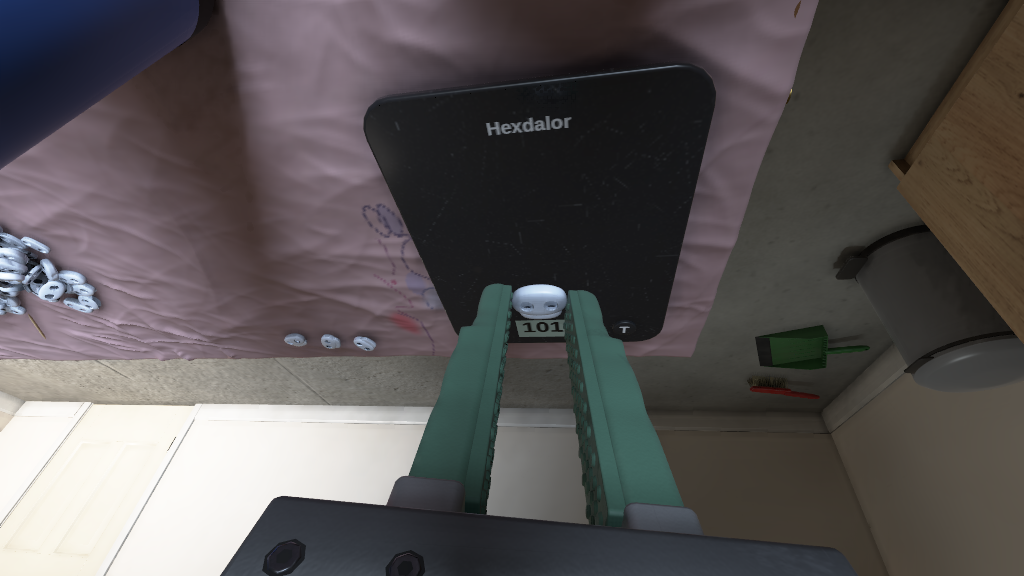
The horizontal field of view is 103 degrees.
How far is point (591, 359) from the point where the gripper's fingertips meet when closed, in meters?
0.053

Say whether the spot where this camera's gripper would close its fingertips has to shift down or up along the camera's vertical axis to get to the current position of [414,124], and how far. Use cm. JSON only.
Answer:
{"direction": "up", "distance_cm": 8.8}

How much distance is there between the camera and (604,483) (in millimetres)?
78

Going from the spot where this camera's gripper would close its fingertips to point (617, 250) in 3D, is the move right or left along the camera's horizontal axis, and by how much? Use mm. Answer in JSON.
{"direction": "right", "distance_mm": 56}

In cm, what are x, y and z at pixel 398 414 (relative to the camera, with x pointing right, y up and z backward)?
(-64.2, -71.5, -232.7)

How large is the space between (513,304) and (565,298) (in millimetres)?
21

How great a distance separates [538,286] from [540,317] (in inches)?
0.66

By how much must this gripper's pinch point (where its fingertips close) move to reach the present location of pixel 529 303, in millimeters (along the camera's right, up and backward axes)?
(-4, 1, 2)

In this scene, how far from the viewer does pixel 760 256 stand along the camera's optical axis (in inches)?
48.56

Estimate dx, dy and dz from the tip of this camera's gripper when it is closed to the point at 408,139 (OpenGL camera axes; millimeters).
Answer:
(-64, 83, -42)

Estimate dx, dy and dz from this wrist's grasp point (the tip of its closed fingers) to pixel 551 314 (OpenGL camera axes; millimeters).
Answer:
(6, -4, -2)

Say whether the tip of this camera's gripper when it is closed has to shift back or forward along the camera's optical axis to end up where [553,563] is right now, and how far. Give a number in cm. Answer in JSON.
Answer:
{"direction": "back", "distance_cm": 11.5}

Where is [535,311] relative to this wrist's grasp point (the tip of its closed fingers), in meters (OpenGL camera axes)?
(-0.001, -0.002, 0.001)

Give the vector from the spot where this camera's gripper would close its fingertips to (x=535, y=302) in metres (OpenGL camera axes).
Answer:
(-0.002, 0.002, 0.006)

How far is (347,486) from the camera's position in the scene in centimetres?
212.8

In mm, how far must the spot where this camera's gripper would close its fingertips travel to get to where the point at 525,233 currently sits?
96

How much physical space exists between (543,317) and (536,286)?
0.055ft

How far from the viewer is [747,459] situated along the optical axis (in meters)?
1.933

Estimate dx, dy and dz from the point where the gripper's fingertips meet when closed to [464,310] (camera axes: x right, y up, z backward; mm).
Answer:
(-48, -10, -156)

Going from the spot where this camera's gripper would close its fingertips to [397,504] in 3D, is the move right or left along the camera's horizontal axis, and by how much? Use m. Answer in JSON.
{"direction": "left", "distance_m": 0.029}
